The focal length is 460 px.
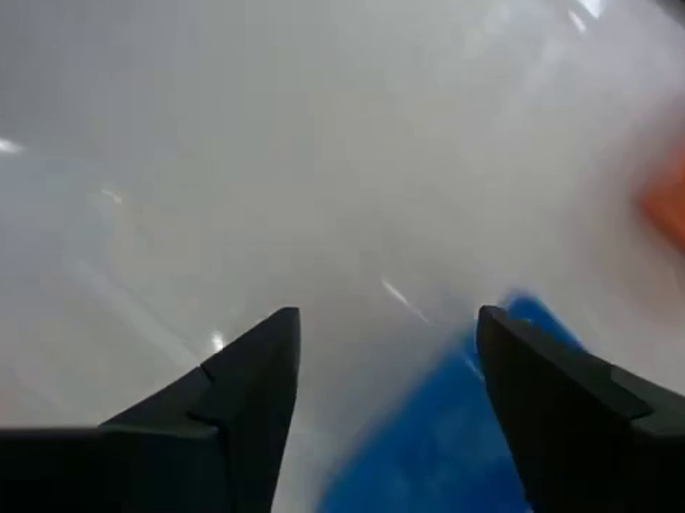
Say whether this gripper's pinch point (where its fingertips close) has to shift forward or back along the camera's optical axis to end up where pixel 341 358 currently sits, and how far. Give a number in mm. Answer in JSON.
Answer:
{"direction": "forward", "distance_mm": 141}

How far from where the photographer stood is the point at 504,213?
0.265m

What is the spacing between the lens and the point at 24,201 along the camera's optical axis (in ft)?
0.834

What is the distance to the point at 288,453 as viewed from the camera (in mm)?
243

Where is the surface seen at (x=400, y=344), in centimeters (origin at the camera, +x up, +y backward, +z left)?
(-4.8, -25.2, -3.2)

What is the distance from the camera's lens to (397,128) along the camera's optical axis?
269 millimetres

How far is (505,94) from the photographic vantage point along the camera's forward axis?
27.5 centimetres

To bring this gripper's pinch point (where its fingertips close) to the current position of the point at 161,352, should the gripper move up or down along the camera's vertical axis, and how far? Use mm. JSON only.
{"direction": "down", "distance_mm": 32}

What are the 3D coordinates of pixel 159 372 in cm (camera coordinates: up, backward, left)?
(-6.1, -24.5, 9.5)

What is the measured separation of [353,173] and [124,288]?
0.138 m

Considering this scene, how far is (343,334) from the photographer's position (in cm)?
25.2

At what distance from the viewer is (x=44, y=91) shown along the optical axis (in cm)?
26.3

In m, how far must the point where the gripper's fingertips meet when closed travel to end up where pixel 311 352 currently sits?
0.148

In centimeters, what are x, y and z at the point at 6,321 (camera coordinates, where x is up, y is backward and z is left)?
(-3.4, -24.6, 17.5)

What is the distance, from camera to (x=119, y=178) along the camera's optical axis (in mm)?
258

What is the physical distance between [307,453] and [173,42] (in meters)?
0.242

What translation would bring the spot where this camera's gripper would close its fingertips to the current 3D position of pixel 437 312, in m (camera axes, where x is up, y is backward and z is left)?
(-0.012, -0.147, -0.038)

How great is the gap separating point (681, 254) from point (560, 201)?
8.0 centimetres

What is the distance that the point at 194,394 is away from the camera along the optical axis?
6.7 cm

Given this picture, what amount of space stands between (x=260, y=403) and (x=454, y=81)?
250mm

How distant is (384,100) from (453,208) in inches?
2.95

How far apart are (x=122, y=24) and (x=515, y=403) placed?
0.292 meters
